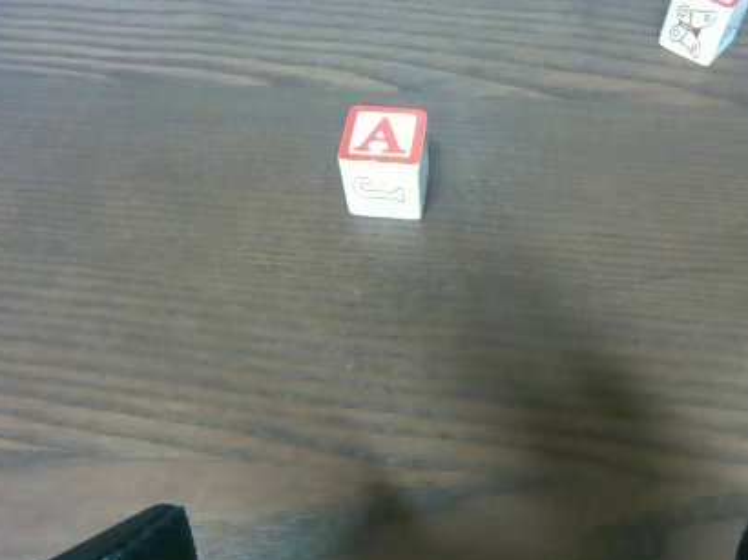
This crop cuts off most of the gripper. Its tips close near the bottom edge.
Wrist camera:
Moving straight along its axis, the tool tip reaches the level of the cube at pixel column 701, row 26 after 24.5 cm.
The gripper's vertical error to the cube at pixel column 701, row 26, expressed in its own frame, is 7.9 cm up.
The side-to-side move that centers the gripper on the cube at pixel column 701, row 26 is 11.5 cm right.
